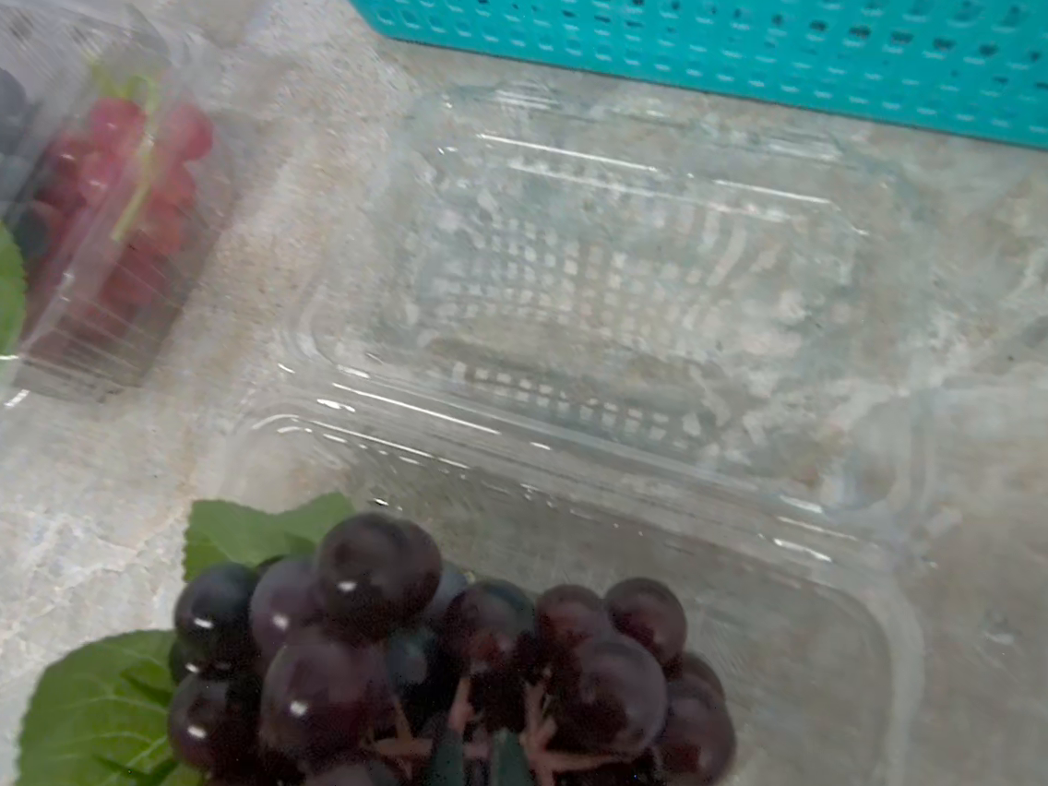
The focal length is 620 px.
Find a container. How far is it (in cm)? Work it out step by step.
Location: (575, 311)
Opposite edges: (220, 454), (889, 565)
Span in the image = sqrt((889 - 220)**2 + (565 - 454)**2) = 678 px
Real span ~ 24.0 cm
Depth = focal length * real span / span in the image = 620 * 24.0 / 678 = 21.9 cm
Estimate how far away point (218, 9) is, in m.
0.297
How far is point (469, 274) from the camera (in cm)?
24.5
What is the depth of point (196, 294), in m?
0.261
